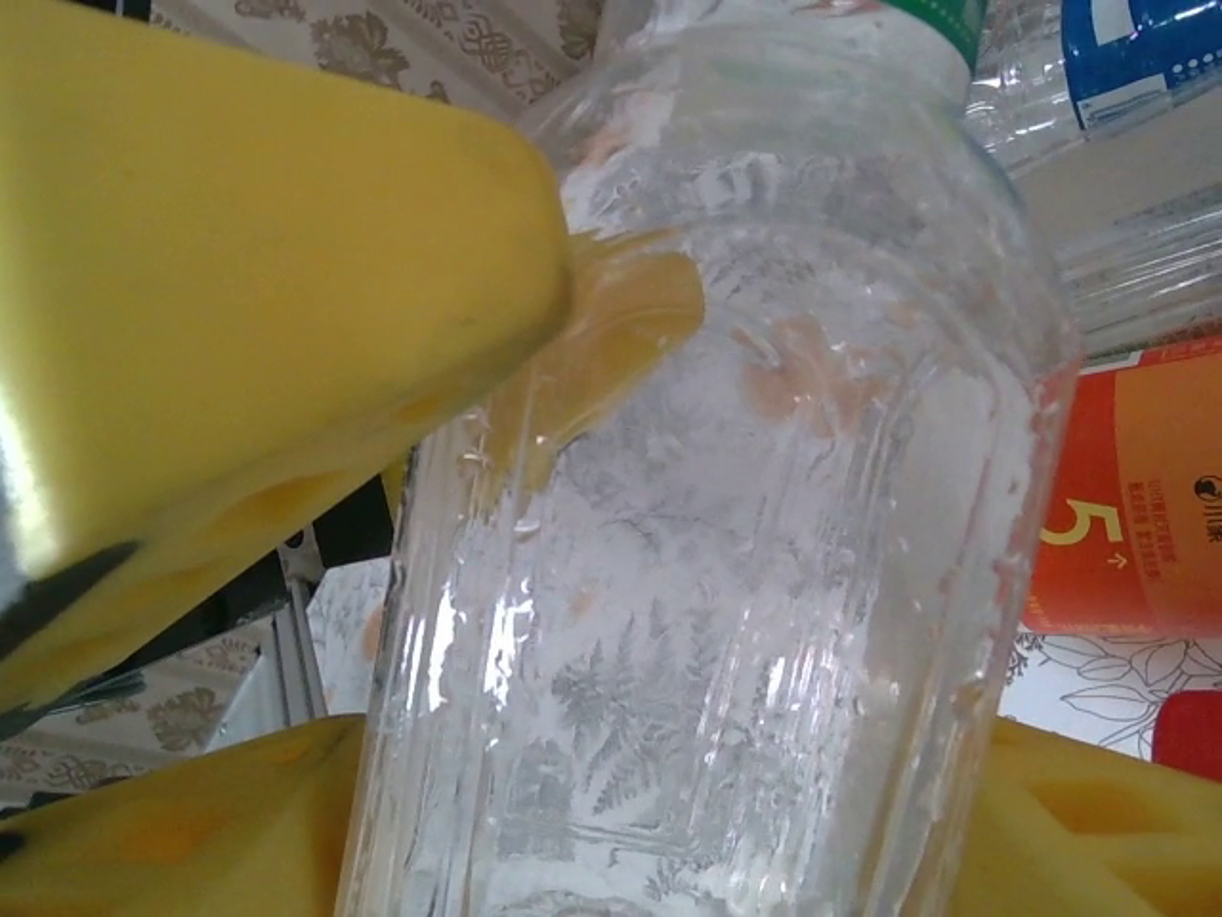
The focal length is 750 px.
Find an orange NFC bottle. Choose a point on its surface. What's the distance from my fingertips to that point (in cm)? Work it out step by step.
Where the fingertips would meet: at (626, 742), depth ≈ 9.3 cm
Orange NFC bottle: at (1131, 539), depth ≈ 12.9 cm
Ahead = object depth − fingertip depth = 12.9 − 9.3 = 3.6 cm
Right of the fingertips ≈ 8.9 cm
Down from the fingertips ≈ -2.1 cm
Total distance = √(ahead² + right² + down²) = √(3.6² + 8.9² + (-2.1)²) = 9.8 cm
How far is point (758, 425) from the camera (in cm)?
5.7
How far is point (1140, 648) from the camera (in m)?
0.171
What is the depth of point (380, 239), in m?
0.047
